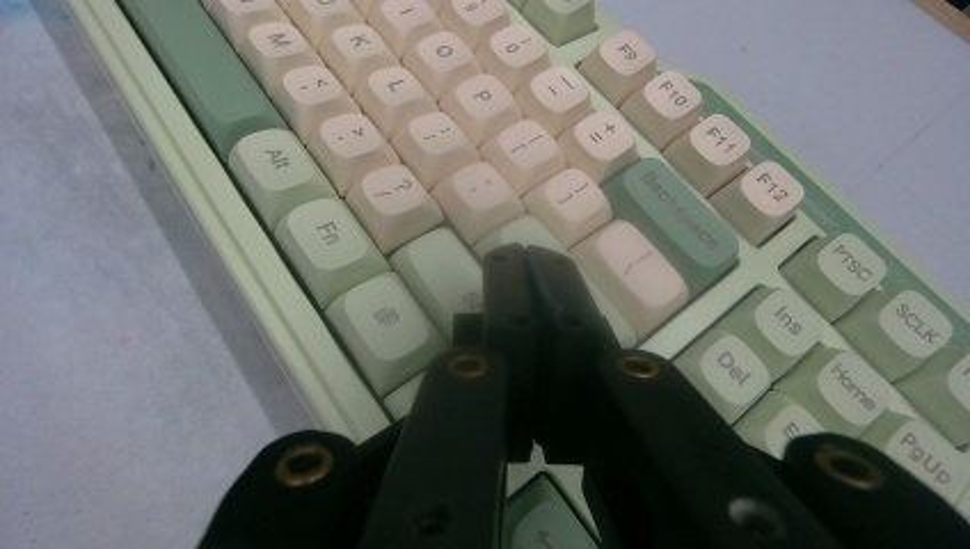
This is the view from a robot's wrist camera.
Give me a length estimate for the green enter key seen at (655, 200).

That's around 35 mm.

